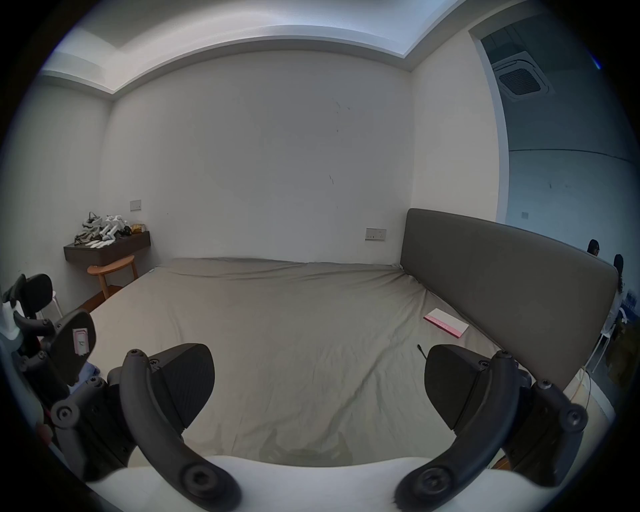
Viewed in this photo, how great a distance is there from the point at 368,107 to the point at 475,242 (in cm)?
125.3

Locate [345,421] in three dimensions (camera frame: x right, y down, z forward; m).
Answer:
(0.062, 0.413, 0.350)

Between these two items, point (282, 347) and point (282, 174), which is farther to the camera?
point (282, 174)

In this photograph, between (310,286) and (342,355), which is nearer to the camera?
(342,355)

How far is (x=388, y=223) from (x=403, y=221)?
146 millimetres

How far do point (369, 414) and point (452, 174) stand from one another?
1294 millimetres

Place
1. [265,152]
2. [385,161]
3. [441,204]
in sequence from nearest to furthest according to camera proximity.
[441,204]
[265,152]
[385,161]

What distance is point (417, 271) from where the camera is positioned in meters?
1.246

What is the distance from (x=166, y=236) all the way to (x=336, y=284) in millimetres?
1481

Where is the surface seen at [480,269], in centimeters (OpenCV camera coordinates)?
(77.0, 6.1, 69.3)

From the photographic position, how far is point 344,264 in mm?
1473

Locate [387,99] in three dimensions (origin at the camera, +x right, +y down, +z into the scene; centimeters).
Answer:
(55.8, -130.1, 114.5)

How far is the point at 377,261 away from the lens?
5.062 feet

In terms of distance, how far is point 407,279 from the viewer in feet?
4.111

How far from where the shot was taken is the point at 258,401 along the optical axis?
387mm

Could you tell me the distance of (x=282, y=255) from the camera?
1.445 m

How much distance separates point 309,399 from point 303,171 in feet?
4.353

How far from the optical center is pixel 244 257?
1417mm

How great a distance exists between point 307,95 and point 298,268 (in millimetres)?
1338

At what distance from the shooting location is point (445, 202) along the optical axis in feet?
3.368

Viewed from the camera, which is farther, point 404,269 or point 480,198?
point 404,269

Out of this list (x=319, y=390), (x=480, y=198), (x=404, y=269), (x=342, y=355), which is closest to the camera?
(x=319, y=390)

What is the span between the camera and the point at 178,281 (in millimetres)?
967
